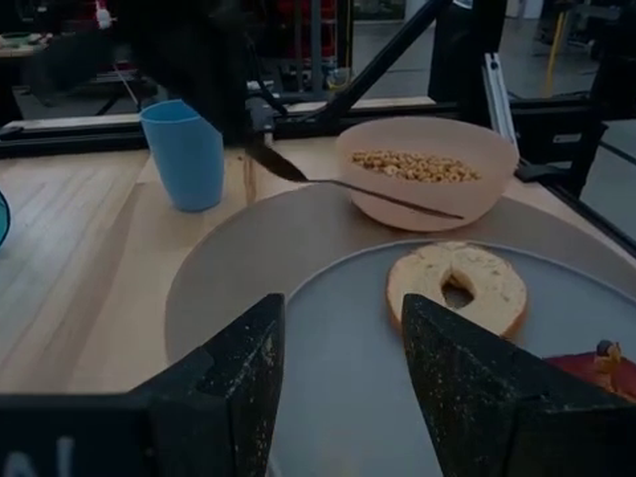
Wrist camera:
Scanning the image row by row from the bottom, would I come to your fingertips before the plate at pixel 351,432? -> no
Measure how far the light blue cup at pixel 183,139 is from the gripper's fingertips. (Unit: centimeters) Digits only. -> 34.1
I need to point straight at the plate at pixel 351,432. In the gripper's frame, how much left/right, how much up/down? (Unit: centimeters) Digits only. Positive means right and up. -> [1.1, -12.1]
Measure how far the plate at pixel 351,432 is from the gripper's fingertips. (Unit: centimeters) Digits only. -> 14.9
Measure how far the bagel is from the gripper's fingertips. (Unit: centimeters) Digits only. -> 23.8
